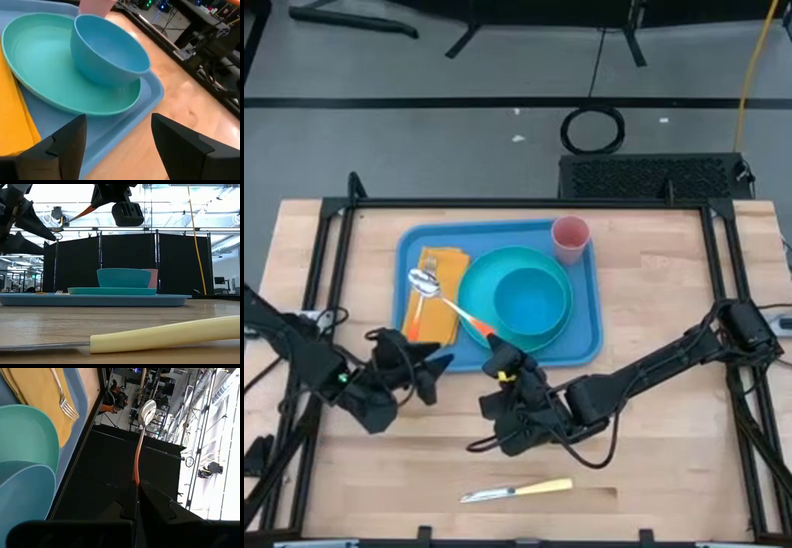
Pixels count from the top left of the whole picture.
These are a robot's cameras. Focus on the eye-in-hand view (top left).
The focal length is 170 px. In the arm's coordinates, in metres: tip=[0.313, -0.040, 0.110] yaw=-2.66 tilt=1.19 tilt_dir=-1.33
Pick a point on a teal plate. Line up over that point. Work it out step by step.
Teal plate: at (40, 63)
Where the gripper would land: (62, 167)
Error right in the image ~ -0.062 m
Error up in the image ~ 0.156 m
Image right, in the arm's axes = (cos(yaw), sin(yaw)) = (cos(-2.66), sin(-2.66)) = (-0.886, -0.463)
Image up, in the arm's axes = (-sin(yaw), cos(yaw)) = (0.463, -0.886)
Move = error right * image right + error up * image up = -0.062 * (-0.886, -0.463) + 0.156 * (0.463, -0.886) = (0.127, -0.110) m
Goal = tip + move = (0.313, -0.040) + (0.127, -0.110) = (0.440, -0.150) m
Distance to move = sqrt(0.127**2 + (-0.110)**2) = 0.168 m
Lined up before moving (within 0.02 m)? 0.168 >= 0.02, so no
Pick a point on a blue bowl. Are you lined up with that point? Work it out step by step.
Blue bowl: at (109, 50)
Where the gripper would land: (62, 167)
Error right in the image ~ 0.048 m
Error up in the image ~ 0.231 m
Image right, in the arm's axes = (cos(yaw), sin(yaw)) = (cos(-2.66), sin(-2.66)) = (-0.886, -0.463)
Image up, in the arm's axes = (-sin(yaw), cos(yaw)) = (0.463, -0.886)
Move = error right * image right + error up * image up = 0.048 * (-0.886, -0.463) + 0.231 * (0.463, -0.886) = (0.064, -0.227) m
Goal = tip + move = (0.313, -0.040) + (0.064, -0.227) = (0.377, -0.267) m
Distance to move = sqrt(0.064**2 + (-0.227)**2) = 0.236 m
Lined up (within 0.02 m)? 0.236 >= 0.02, so no
